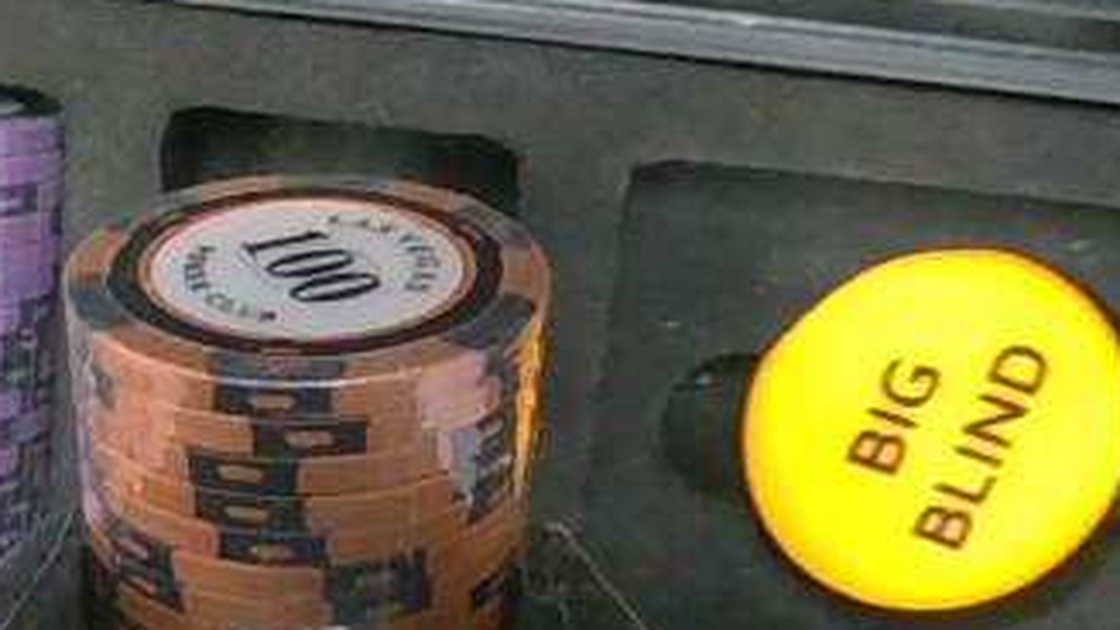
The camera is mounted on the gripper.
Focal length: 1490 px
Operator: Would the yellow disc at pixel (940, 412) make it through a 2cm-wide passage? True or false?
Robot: False
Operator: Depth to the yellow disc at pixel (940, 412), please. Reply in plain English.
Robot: The depth of the yellow disc at pixel (940, 412) is 18.6cm.
